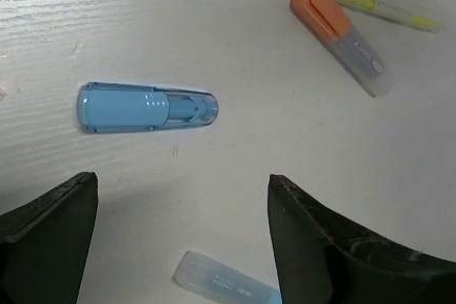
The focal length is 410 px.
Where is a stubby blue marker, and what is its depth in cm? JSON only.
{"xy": [111, 107], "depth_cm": 21.9}
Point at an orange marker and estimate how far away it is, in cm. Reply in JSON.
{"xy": [314, 5], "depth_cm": 27.4}
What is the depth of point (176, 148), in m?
0.255
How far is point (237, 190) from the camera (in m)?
0.283
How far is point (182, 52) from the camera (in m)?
0.249
